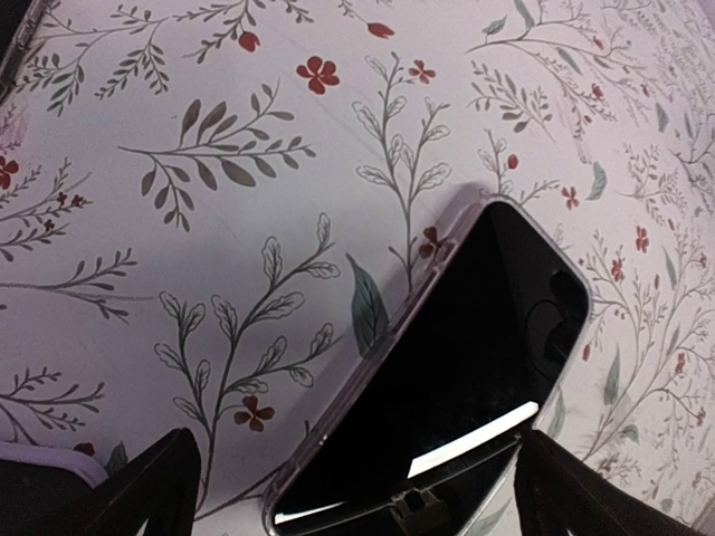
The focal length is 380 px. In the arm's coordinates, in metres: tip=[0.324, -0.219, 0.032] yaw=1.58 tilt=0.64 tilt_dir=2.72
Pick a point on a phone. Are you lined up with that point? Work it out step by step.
Phone: at (413, 458)
Where the gripper would land, going straight down: (338, 436)
Error right in the image ≈ 0.026 m
Error up in the image ≈ -0.011 m
Image right, in the arm's axes = (cos(yaw), sin(yaw)) = (cos(1.58), sin(1.58)) = (-0.009, 1.000)
Image up, in the arm's axes = (-sin(yaw), cos(yaw)) = (-1.000, -0.009)
Move = error right · image right + error up · image up = 0.026 · (-0.009, 1.000) + (-0.011) · (-1.000, -0.009) = (0.011, 0.026) m
Target = tip + move = (0.324, -0.219) + (0.011, 0.026) = (0.335, -0.193) m
Distance to move = √(0.011² + 0.026²) = 0.028 m
Lined up (within 0.02 m)? 0.028 ≥ 0.02, so no
